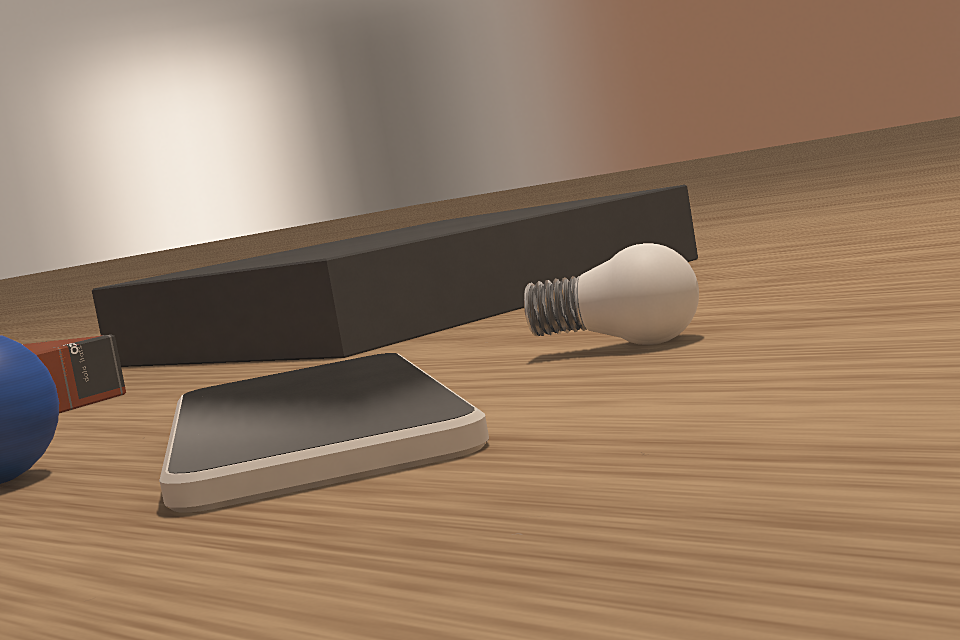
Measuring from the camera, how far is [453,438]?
0.882ft

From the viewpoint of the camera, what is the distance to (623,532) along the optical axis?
0.643 ft

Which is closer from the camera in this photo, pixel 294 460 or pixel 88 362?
pixel 294 460

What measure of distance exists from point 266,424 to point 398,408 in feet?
0.109

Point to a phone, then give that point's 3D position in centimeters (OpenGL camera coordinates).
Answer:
(312, 431), at (-3.7, -2.4, -28.4)

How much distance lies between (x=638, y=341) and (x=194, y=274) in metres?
0.245

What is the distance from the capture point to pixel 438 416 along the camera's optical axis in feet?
0.905

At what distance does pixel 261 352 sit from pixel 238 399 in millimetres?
163

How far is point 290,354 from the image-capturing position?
0.505 m

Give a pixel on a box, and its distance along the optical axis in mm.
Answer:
(380, 282), 497 mm

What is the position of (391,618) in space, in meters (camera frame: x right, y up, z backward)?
(-0.012, -0.040, -0.175)

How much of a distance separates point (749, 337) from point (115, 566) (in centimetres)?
19.9

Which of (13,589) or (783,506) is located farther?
(13,589)

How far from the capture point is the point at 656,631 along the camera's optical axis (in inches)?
6.03

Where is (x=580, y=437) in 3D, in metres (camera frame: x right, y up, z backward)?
(0.021, -0.024, -0.270)

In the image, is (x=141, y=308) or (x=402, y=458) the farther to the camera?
(x=141, y=308)

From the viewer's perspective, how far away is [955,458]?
205mm

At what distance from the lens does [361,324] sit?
1.604 ft

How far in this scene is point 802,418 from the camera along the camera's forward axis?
252 mm
